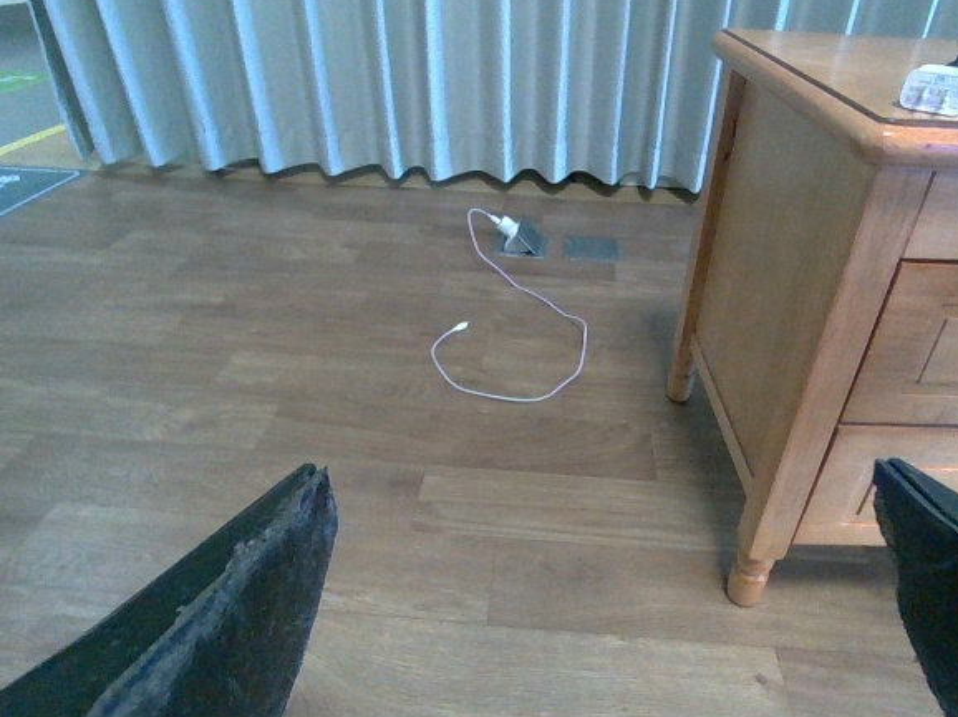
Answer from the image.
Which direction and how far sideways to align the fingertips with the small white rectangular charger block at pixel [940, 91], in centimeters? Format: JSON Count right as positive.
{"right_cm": 25.1}
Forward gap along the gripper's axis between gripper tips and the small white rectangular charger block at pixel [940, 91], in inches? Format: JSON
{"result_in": 14.3}
